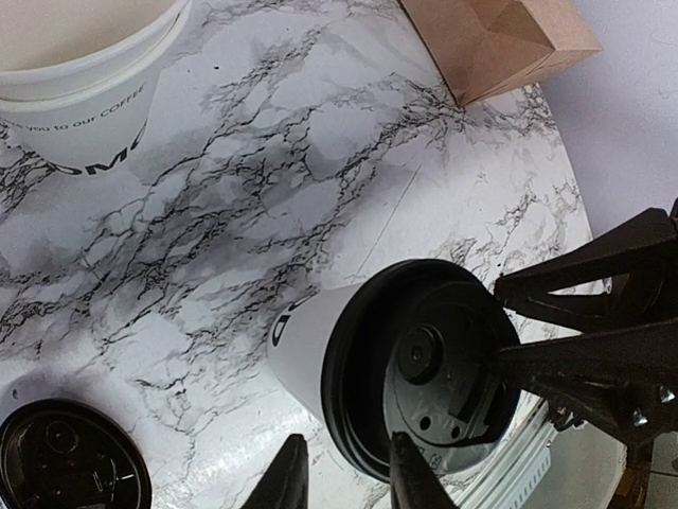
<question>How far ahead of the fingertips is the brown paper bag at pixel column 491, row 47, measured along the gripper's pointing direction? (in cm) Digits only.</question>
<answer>26.7</answer>
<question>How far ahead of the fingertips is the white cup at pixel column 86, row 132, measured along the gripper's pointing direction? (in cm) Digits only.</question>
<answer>4.6</answer>
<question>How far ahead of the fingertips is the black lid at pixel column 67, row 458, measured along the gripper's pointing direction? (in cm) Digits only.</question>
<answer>1.3</answer>
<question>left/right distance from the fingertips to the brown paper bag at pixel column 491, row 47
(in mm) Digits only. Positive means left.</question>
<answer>-132</answer>
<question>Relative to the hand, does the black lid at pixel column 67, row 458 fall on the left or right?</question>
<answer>left</answer>
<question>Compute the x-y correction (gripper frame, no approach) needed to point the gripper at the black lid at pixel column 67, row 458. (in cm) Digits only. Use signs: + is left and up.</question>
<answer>[15.1, -6.5]</answer>
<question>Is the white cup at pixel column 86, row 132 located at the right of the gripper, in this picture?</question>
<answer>No</answer>
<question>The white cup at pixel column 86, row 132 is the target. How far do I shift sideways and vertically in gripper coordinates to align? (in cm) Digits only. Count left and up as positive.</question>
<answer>[9.3, 8.8]</answer>
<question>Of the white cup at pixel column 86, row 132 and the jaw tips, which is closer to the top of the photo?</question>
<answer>The white cup at pixel column 86, row 132</answer>
